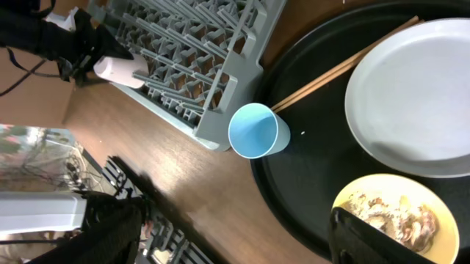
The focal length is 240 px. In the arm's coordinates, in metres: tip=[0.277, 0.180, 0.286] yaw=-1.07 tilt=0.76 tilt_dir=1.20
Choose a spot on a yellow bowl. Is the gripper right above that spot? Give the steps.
Yellow bowl: pixel (391, 184)
Going straight down, the gripper lands at: (340, 178)
Error right in the image ≈ 0.061 m
Error up in the image ≈ -0.003 m
Image right, in the arm's axes = (cos(yaw), sin(yaw)) = (cos(-1.07), sin(-1.07)) = (0.480, -0.877)
Image up, in the arm's axes = (-sin(yaw), cos(yaw)) = (0.877, 0.480)
Move = error right · image right + error up · image up = 0.061 · (0.480, -0.877) + (-0.003) · (0.877, 0.480) = (0.027, -0.055) m
New position = tip + move = (0.277, 0.180) + (0.027, -0.055) = (0.304, 0.125) m
Distance to move = √(0.027² + (-0.055)²) = 0.061 m
Lined up (within 0.02 m)? 0.061 ≥ 0.02, so no
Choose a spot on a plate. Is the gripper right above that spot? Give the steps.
Plate: pixel (407, 105)
Going straight down, the gripper lands at: (340, 178)
Error right in the image ≈ 0.087 m
Error up in the image ≈ 0.099 m
Image right, in the arm's axes = (cos(yaw), sin(yaw)) = (cos(-1.07), sin(-1.07)) = (0.480, -0.877)
Image up, in the arm's axes = (-sin(yaw), cos(yaw)) = (0.877, 0.480)
Move = error right · image right + error up · image up = 0.087 · (0.480, -0.877) + 0.099 · (0.877, 0.480) = (0.129, -0.029) m
New position = tip + move = (0.277, 0.180) + (0.129, -0.029) = (0.406, 0.151) m
Distance to move = √(0.129² + (-0.029)²) = 0.132 m
Lined up (within 0.02 m)? 0.132 ≥ 0.02, so no
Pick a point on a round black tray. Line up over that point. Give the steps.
Round black tray: pixel (302, 175)
Going straight down, the gripper lands at: (340, 178)
Error right in the image ≈ -0.055 m
Error up in the image ≈ 0.002 m
Image right, in the arm's axes = (cos(yaw), sin(yaw)) = (cos(-1.07), sin(-1.07)) = (0.480, -0.877)
Image up, in the arm's axes = (-sin(yaw), cos(yaw)) = (0.877, 0.480)
Move = error right · image right + error up · image up = -0.055 · (0.480, -0.877) + 0.002 · (0.877, 0.480) = (-0.025, 0.049) m
New position = tip + move = (0.277, 0.180) + (-0.025, 0.049) = (0.252, 0.229) m
Distance to move = √((-0.025)² + 0.049²) = 0.055 m
Lined up before moving (within 0.02 m)? 0.055 ≥ 0.02, so no
